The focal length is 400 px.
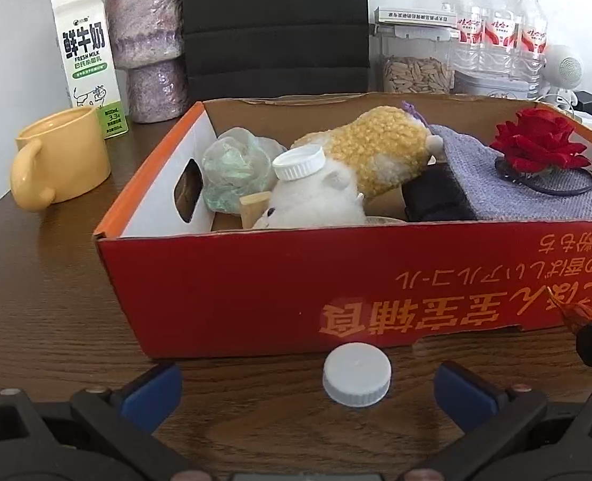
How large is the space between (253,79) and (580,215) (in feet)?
1.528

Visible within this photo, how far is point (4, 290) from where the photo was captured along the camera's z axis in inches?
9.38

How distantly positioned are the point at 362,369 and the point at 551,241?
99mm

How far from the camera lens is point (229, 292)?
0.154 m

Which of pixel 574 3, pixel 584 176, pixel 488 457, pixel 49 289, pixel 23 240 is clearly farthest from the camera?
pixel 574 3

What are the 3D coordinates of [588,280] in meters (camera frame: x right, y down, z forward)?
(0.145, 0.018, 0.158)

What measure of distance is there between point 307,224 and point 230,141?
0.335 ft

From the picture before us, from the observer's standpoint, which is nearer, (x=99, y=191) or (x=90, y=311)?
(x=90, y=311)

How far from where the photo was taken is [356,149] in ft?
0.782

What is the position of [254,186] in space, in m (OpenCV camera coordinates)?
(-0.027, -0.035, 0.257)

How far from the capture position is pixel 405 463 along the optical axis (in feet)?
0.429

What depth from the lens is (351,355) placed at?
166 mm

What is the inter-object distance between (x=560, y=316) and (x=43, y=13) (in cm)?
85.0

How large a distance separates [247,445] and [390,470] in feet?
0.188

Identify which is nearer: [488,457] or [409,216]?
[488,457]

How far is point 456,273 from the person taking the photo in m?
0.151

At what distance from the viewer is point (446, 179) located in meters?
0.246

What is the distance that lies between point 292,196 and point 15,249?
26.0 centimetres

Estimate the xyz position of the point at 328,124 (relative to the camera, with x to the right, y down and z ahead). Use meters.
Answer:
(0.028, -0.103, 0.341)

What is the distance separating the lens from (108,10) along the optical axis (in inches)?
18.00

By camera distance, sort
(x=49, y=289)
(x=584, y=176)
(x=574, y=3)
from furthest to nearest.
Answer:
1. (x=574, y=3)
2. (x=49, y=289)
3. (x=584, y=176)

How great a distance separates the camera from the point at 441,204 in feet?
0.752

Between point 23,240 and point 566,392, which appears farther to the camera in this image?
point 23,240
